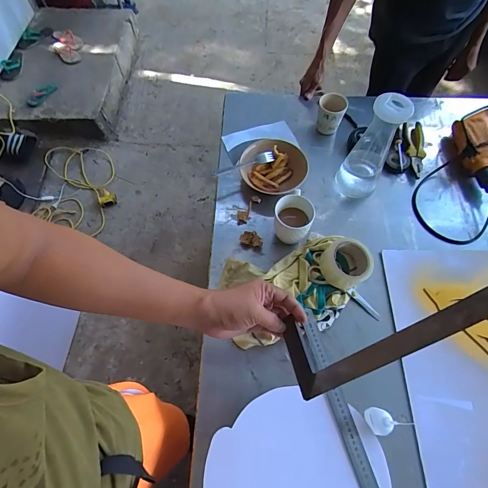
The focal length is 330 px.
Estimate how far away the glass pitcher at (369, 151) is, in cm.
75.1
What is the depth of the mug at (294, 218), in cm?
72.4
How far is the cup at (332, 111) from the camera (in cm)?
88.6
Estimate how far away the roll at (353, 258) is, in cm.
70.6
